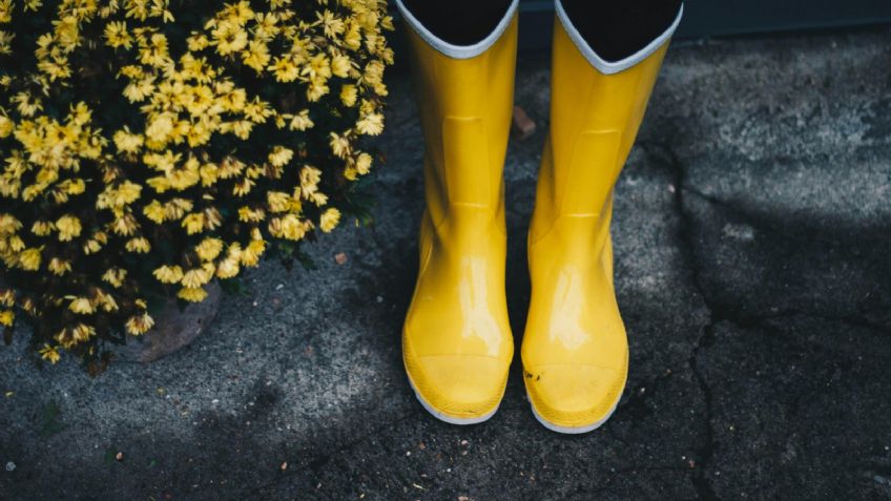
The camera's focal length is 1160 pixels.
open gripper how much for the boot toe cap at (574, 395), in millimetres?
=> About 91 mm.
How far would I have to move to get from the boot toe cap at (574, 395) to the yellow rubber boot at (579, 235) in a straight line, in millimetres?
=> About 157 mm.
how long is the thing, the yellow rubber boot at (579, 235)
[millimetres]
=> About 402 mm.
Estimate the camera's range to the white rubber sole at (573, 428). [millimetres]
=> About 1148 mm.
